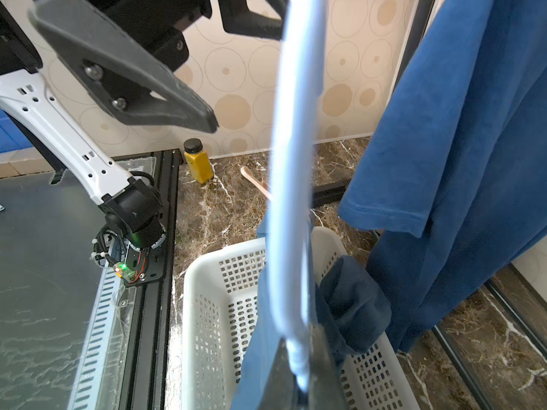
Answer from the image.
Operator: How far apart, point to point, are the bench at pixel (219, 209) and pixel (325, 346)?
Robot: They're about 571 mm apart.
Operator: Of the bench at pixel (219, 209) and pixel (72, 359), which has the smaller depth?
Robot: I'd say pixel (72, 359).
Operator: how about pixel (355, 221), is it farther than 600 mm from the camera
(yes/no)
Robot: No.
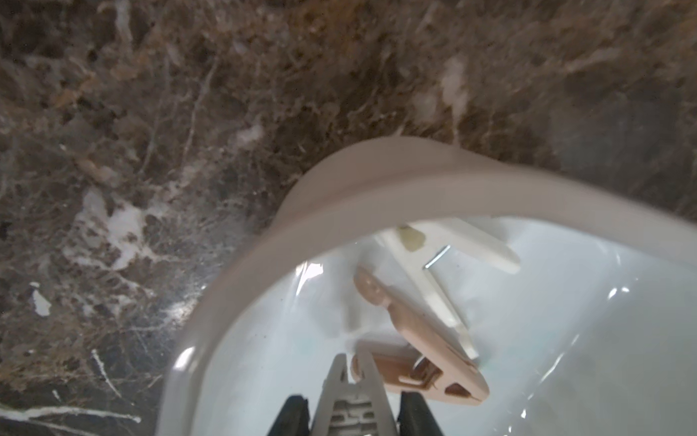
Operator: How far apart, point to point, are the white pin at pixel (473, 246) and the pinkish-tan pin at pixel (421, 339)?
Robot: They're about 40 mm apart.
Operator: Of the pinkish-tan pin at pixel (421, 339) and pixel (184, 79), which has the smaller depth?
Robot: I'd say pixel (184, 79).
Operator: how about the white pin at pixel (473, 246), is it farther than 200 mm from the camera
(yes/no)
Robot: No.
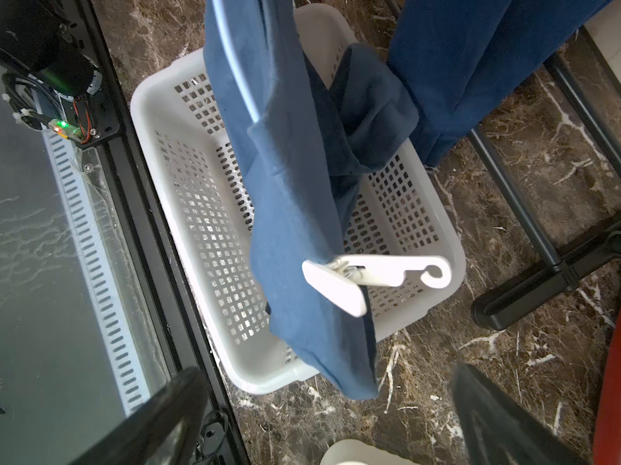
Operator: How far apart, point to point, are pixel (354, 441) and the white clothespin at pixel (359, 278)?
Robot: They're about 308 mm apart.
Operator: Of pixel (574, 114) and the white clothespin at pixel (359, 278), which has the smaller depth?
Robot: I'd say the white clothespin at pixel (359, 278).
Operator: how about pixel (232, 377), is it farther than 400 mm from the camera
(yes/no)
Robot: No.
